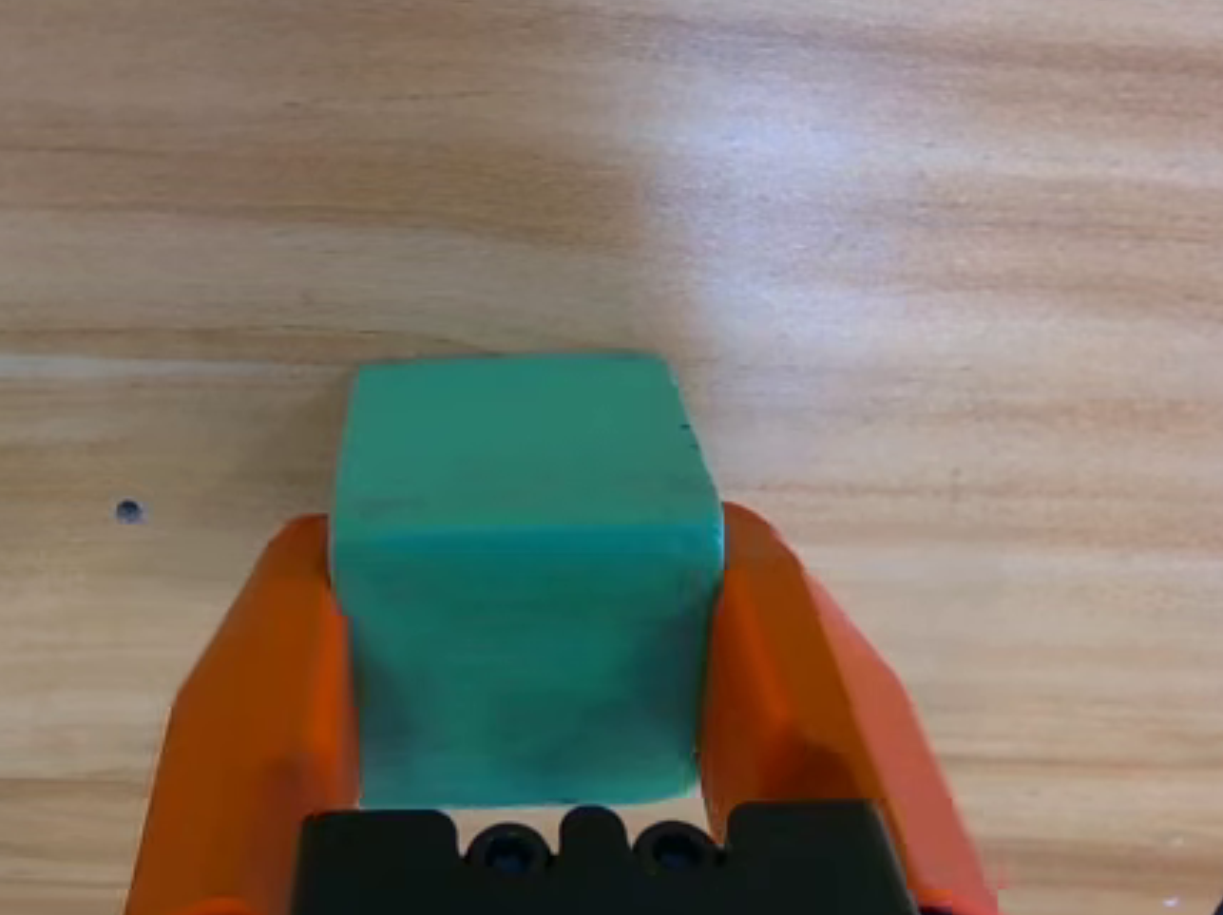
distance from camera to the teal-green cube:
114 mm
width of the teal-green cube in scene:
39 mm
